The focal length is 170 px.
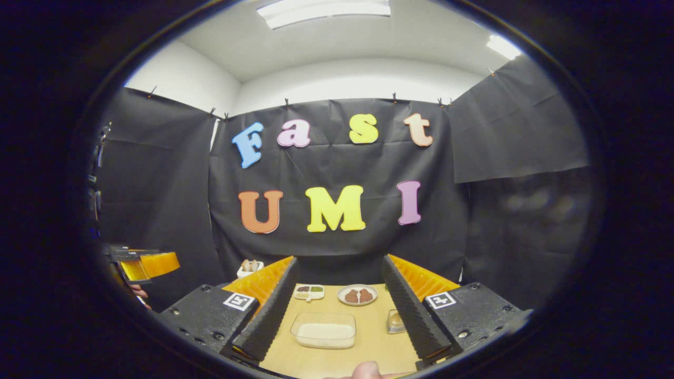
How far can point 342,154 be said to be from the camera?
1.08 metres

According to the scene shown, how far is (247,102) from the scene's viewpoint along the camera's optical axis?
1.57 m

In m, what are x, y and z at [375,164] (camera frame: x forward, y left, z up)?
(1.082, -0.253, 0.210)

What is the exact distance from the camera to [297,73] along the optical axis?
1.57 metres

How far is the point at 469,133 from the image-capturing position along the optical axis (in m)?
0.80

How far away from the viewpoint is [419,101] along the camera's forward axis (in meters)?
1.15

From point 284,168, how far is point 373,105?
34.09 inches

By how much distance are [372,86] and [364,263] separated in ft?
6.10

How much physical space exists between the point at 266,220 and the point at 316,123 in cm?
82.3

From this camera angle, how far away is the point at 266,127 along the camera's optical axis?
1088mm

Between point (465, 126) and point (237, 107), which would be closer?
point (465, 126)

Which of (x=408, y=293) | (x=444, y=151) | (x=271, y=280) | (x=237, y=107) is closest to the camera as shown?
(x=408, y=293)

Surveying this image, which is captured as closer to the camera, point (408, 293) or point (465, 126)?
point (408, 293)

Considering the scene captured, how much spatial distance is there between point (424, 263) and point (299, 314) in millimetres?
870

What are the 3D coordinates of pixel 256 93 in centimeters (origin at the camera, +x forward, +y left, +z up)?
(157.7, 99.2, 138.1)

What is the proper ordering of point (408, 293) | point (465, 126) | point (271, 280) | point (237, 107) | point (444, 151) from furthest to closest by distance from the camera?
point (237, 107)
point (444, 151)
point (465, 126)
point (271, 280)
point (408, 293)

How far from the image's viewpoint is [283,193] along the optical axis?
105.4 cm

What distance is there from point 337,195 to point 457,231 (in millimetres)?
892

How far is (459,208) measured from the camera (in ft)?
3.13

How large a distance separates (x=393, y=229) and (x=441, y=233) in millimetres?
362

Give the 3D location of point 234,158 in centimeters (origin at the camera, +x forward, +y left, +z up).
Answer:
(105.7, 75.1, 28.7)

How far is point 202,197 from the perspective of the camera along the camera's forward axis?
0.86 meters
